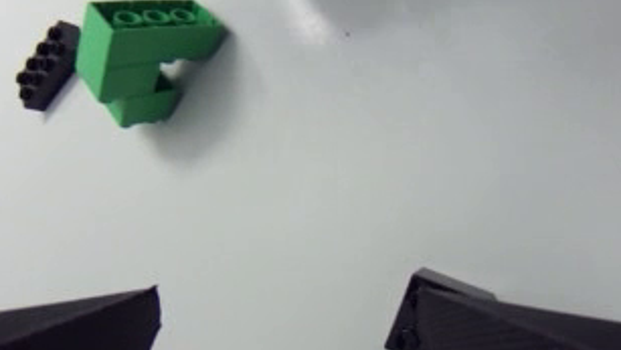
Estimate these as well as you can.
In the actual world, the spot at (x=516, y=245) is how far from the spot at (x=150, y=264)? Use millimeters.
Approximately 187 millimeters.
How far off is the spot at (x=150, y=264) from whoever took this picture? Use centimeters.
Approximately 24.2 centimeters.
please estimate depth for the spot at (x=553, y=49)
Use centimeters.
Approximately 16.0 centimeters.
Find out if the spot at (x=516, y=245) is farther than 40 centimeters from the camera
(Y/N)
N.
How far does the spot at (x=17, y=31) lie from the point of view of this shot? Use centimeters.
Approximately 33.8 centimeters.
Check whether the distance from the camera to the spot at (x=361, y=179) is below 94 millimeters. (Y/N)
N.
